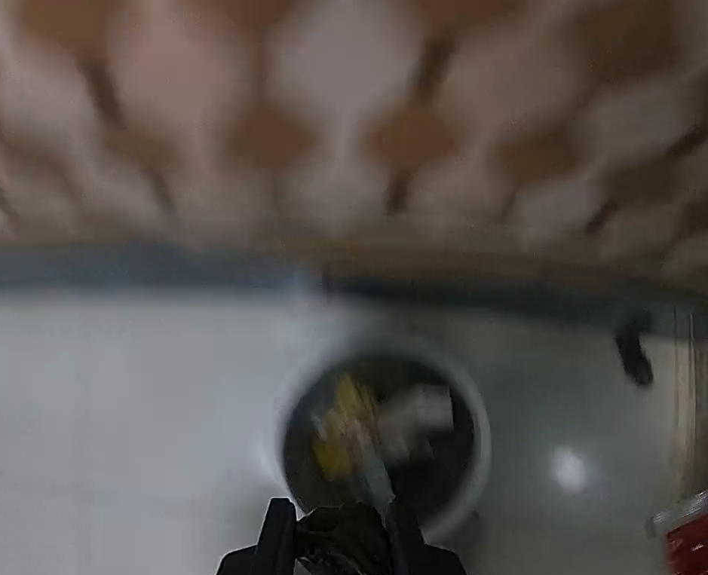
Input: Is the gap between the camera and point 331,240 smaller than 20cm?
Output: no
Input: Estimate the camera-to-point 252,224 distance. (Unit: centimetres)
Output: 26.0
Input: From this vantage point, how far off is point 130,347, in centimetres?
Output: 74.1
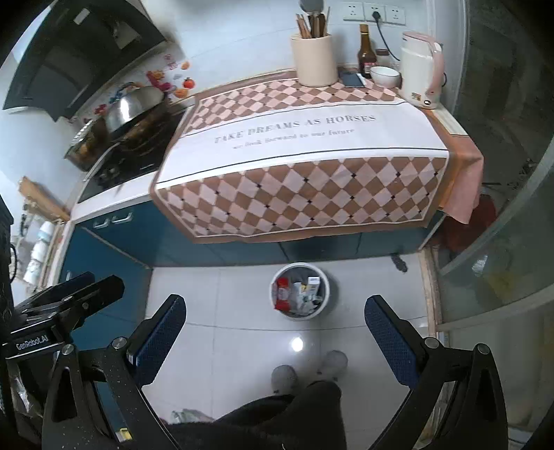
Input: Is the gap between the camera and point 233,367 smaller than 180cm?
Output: yes
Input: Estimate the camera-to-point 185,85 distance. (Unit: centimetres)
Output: 76.4
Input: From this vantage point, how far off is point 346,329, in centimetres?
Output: 91.9
